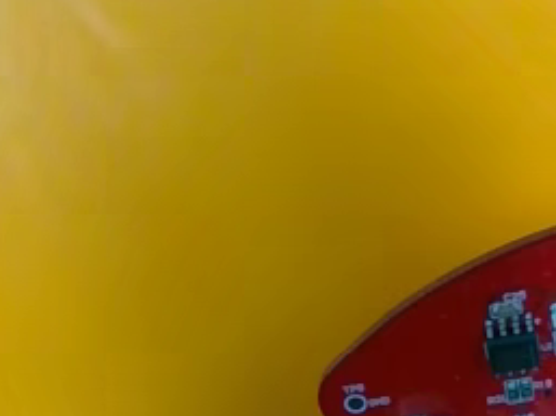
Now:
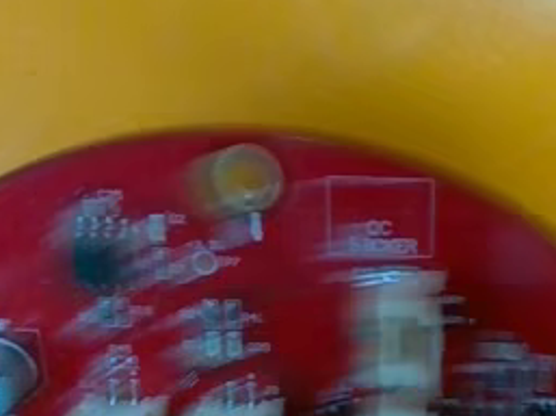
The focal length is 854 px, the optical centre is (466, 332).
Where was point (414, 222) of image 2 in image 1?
moved
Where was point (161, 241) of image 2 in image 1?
moved
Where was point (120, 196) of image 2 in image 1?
moved
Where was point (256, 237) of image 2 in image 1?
moved
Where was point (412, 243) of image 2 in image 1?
moved
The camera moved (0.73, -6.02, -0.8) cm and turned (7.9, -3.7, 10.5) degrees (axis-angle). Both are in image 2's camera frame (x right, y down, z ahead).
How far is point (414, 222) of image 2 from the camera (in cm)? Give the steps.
Same point in image 1: it moved, so can't triangulate
Depth by eye ≈ 8.0 cm
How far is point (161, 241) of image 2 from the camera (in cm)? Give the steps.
Same point in image 1: it moved, so can't triangulate
Depth by eye ≈ 7.9 cm
